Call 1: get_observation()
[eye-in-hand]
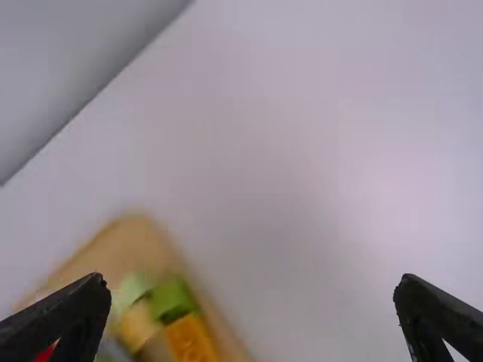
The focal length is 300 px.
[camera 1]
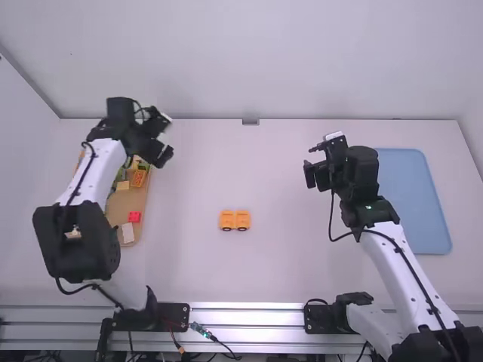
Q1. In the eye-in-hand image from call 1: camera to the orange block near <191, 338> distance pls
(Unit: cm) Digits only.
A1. 25.2

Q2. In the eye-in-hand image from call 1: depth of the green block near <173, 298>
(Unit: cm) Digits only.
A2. 25.8

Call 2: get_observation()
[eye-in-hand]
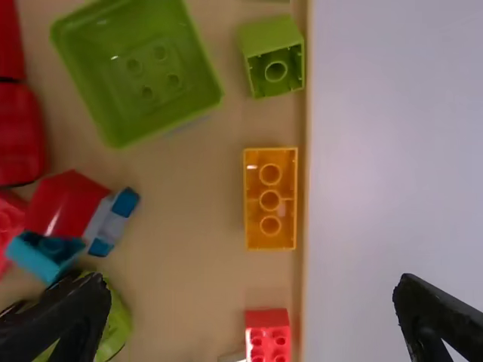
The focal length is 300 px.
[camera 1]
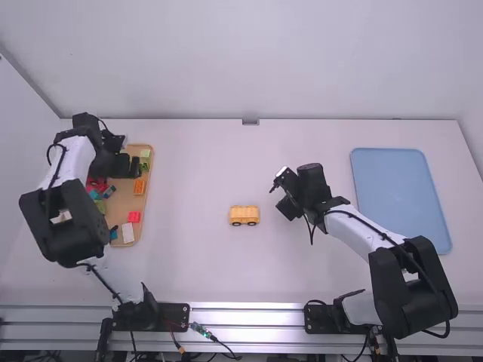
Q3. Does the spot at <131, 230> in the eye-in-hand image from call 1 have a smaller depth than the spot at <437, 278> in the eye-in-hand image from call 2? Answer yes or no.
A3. No

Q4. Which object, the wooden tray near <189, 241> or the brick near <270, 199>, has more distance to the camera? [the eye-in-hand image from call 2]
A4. wooden tray

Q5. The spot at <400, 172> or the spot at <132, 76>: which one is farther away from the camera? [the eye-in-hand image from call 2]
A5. spot at <400, 172>

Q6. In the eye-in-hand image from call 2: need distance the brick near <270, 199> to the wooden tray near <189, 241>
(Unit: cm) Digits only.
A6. 6.9

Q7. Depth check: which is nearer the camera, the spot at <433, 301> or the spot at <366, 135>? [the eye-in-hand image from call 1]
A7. spot at <433, 301>

